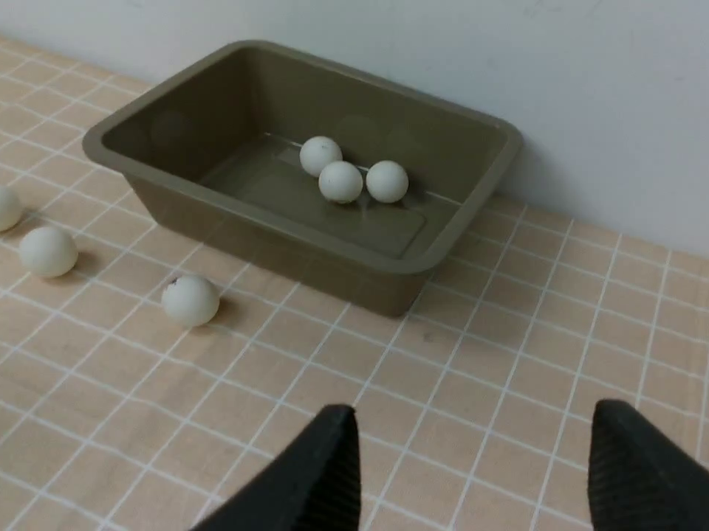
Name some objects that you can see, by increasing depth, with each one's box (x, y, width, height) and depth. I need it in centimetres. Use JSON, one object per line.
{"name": "white ball", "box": [161, 274, 58, 53], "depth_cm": 50.0}
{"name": "white ball", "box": [18, 226, 60, 52], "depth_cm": 52.6}
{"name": "white ball", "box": [318, 161, 46, 43], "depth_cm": 60.7}
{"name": "white ball", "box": [366, 161, 43, 43], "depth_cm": 62.3}
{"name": "white ball", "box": [300, 136, 43, 42], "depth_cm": 64.1}
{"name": "dark olive plastic bin", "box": [83, 41, 438, 274], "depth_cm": 64.3}

